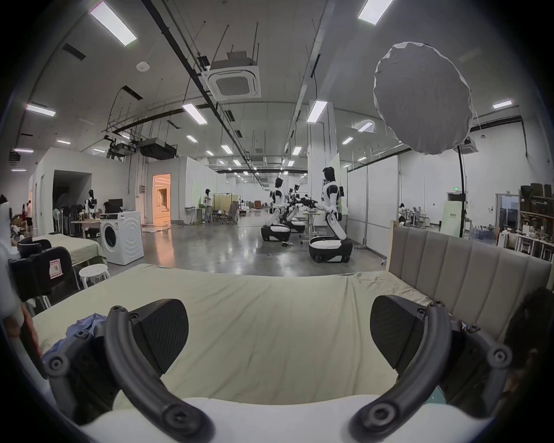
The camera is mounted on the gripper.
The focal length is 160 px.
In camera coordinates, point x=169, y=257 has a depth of 256.0 cm.
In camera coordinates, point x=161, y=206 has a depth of 677.8 cm.
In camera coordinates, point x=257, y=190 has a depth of 801.5 cm.
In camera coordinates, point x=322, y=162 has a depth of 594.9 cm.
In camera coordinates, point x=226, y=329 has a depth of 52.6 cm.
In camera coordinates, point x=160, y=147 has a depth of 521.0 cm.
